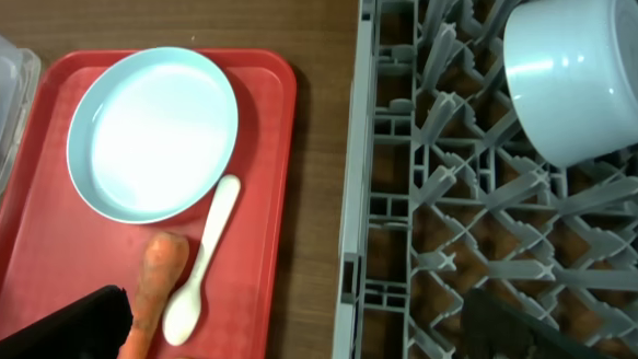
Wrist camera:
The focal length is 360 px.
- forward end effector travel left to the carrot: 17cm.
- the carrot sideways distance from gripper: Left: 11cm.
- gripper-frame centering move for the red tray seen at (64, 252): Left: 23cm; down: 15cm.
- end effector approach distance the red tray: 22cm.
